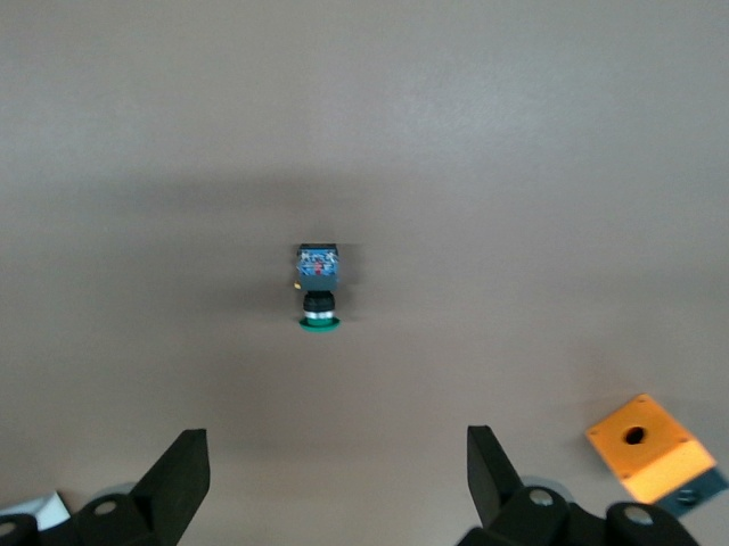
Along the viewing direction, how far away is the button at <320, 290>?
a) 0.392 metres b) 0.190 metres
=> a)
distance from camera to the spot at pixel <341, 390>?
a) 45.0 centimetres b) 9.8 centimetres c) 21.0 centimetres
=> a)
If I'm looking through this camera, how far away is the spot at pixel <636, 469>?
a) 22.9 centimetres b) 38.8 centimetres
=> b)
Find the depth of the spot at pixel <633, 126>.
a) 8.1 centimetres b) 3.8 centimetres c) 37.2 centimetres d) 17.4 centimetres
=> c)
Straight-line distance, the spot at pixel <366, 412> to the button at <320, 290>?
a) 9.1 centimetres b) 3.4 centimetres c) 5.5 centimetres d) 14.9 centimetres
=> d)
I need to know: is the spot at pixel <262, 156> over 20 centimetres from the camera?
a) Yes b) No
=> a)
